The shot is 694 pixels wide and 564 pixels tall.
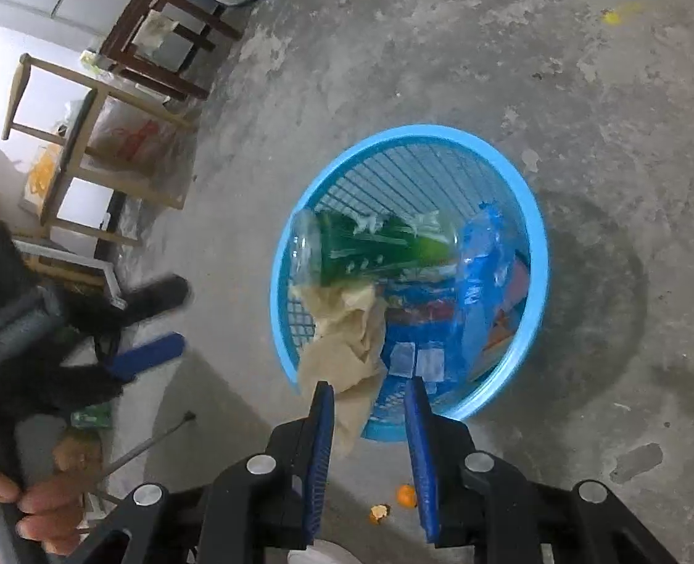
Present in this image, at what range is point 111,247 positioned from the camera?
155.2cm

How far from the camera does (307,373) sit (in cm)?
30.0

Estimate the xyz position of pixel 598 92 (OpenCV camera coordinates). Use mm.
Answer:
(330, -260, 379)

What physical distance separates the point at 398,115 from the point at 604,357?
48.4 cm

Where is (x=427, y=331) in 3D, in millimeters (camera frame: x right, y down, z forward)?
(70, 43, 326)

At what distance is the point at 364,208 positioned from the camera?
14.72 inches

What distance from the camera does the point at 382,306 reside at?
317 millimetres

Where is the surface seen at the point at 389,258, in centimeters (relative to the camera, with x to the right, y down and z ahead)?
(3.7, -2.0, 32.7)

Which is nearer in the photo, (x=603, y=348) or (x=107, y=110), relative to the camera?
(x=603, y=348)

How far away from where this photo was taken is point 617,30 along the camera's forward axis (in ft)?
1.18

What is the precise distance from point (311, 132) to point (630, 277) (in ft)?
2.05

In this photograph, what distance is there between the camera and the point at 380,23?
26.75 inches

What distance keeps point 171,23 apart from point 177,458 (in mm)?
1338

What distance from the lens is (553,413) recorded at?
14.25 inches

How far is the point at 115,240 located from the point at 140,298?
1316mm

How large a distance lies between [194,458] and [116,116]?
46.50 inches

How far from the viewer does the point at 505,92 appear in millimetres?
472

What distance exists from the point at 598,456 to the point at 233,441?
656mm

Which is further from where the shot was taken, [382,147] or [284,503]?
[382,147]

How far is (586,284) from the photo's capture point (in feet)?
1.20

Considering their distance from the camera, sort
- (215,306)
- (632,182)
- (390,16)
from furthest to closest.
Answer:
(215,306), (390,16), (632,182)

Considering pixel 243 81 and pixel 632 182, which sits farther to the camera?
pixel 243 81

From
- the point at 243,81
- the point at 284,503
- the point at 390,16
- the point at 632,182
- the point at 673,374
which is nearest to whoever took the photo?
the point at 284,503
